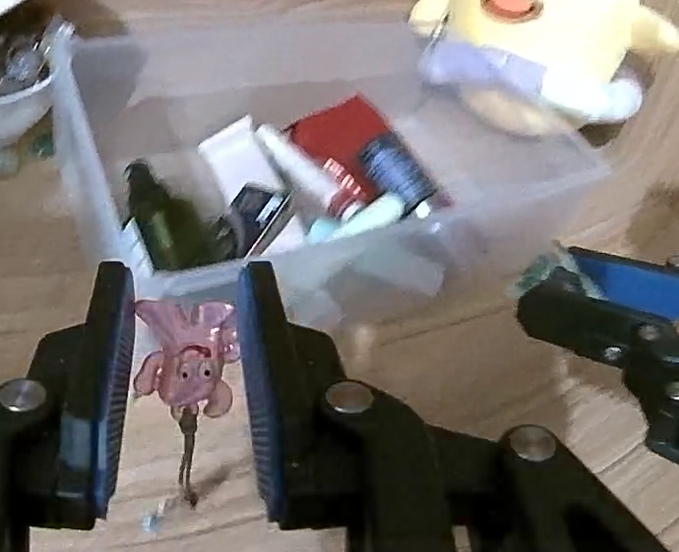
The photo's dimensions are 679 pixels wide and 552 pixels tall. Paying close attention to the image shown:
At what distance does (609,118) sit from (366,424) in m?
0.355

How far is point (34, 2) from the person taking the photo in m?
0.315

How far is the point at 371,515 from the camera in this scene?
0.064 m

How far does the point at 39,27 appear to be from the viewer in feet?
0.948

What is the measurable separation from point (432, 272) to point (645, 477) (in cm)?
16.0

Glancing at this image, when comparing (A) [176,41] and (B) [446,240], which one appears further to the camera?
(A) [176,41]

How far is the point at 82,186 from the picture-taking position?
0.248 m

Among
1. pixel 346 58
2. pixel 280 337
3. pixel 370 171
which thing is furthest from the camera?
pixel 346 58

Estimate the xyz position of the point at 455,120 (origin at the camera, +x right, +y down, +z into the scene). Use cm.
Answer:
(8.1, -10.1, 39.8)

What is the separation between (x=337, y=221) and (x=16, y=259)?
162 millimetres

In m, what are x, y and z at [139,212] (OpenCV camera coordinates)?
(-0.089, -0.027, 0.258)

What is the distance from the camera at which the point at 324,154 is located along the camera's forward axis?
336mm

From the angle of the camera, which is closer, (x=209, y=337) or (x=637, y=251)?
(x=209, y=337)

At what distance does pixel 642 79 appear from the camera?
428 millimetres

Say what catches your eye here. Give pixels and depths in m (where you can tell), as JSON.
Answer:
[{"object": "dark green bottle", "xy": [165, 222], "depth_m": 0.259}, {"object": "clear plastic bin", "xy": [564, 173]}, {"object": "small pink charm", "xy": [187, 355], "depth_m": 0.121}]

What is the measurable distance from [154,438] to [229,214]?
0.376 ft

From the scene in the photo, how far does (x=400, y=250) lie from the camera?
0.799 feet

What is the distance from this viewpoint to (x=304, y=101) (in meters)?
0.365
